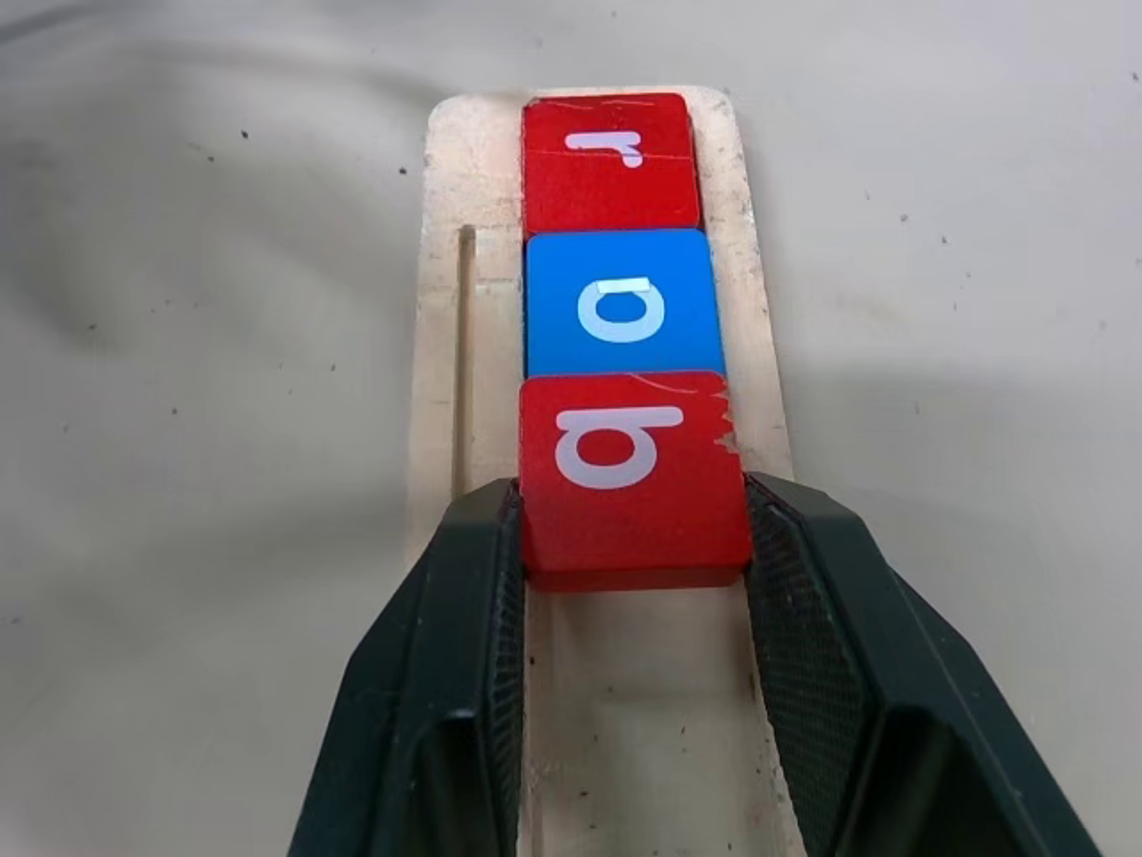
Operator: Is the blue block at column 620, row 302 narrower than 3 in or not? Return JSON.
Robot: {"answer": true}
Operator: So if the thin groove at column 466, row 259 were to go to where the blue block at column 620, row 302 is, what's that move in the camera's left/right, up/down and forward/back? (Unit: inches) Count right and down and forward as positive. Return JSON.
Robot: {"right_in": 1.0, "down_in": 0.5, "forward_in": -0.8}
